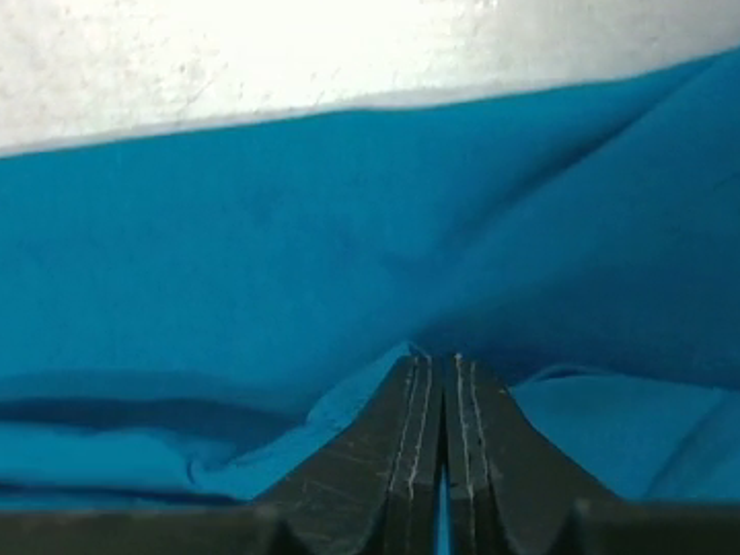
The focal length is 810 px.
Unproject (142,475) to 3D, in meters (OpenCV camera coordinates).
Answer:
(-0.059, 0.052, 0.217)

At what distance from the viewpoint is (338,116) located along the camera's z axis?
0.19 meters

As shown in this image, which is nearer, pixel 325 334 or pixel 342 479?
pixel 342 479

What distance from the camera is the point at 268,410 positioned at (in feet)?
0.69

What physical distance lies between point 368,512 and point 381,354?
119 millimetres

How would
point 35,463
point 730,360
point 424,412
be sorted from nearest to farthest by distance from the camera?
point 424,412 < point 730,360 < point 35,463

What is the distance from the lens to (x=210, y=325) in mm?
207

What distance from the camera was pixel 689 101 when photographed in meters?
0.16

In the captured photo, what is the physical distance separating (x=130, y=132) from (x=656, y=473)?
14.7cm

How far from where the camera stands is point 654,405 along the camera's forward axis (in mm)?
179

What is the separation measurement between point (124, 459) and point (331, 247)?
8.1cm

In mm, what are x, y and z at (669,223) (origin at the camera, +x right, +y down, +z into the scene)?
(64, -12, 167)

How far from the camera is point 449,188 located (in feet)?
0.60

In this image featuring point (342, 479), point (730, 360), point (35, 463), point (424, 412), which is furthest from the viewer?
point (35, 463)

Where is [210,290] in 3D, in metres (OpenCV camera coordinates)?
(-0.039, 0.003, 0.205)

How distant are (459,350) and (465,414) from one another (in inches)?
2.92

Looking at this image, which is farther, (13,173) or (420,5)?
(13,173)

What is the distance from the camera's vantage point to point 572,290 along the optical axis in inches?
6.91

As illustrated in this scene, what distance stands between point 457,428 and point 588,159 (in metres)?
0.08

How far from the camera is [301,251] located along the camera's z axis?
0.644ft

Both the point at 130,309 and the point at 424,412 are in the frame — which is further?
the point at 130,309

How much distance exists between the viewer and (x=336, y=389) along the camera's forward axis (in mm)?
201

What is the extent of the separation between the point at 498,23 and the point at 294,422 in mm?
109
